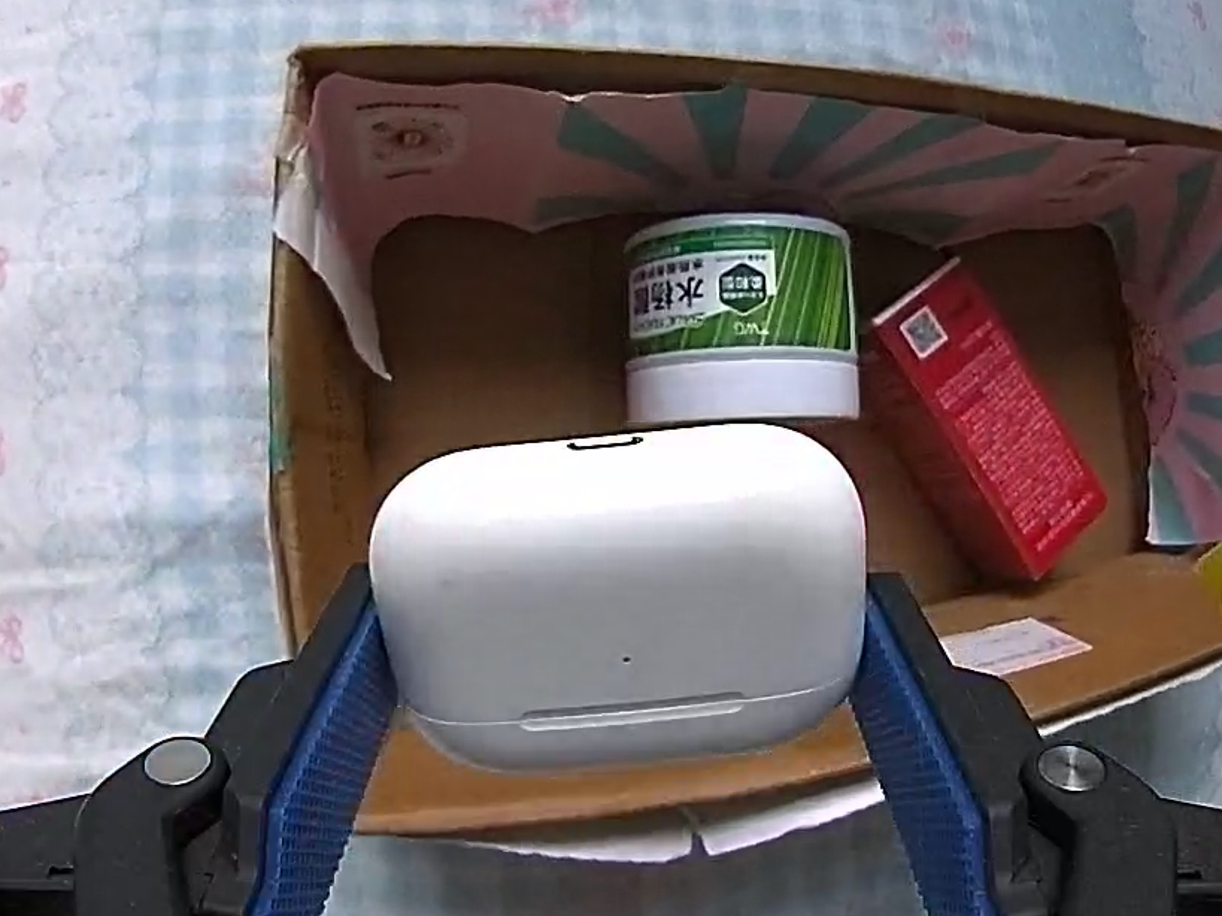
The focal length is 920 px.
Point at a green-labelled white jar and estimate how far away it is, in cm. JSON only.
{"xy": [737, 324], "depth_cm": 23.7}
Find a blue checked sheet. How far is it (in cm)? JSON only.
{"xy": [33, 41], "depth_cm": 25.2}
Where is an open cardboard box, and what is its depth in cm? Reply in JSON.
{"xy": [317, 399], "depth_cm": 19.8}
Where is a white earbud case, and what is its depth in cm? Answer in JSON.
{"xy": [622, 600], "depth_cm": 9.0}
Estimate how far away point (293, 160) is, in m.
0.18
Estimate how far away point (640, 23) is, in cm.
30.6
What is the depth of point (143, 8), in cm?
26.5
